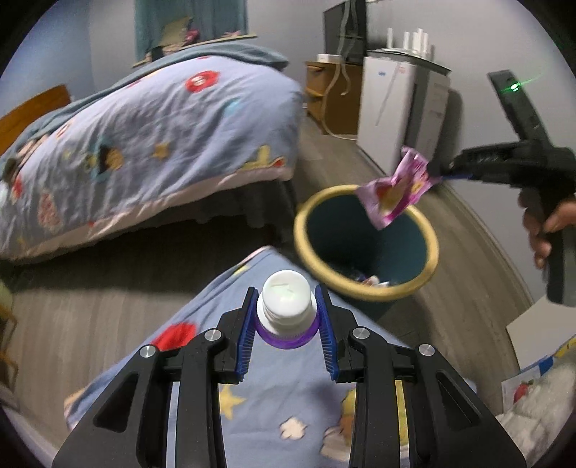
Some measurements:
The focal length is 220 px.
Which is closer to where the photo was taken from, point (153, 247) or point (389, 405)?
a) point (153, 247)
b) point (389, 405)

b

Compared to point (263, 367), how much farther from the lens is point (426, 305)?
a) 7.4 centimetres
b) 3.8 centimetres
c) 14.4 centimetres
d) 28.2 centimetres

d

camera to point (334, 353) longer than camera to point (194, 68)?
a) No
b) Yes

a

i need the depth for point (419, 257)
a) 36.9 centimetres
b) 298.1 centimetres
c) 74.0 centimetres
d) 148.5 centimetres

a

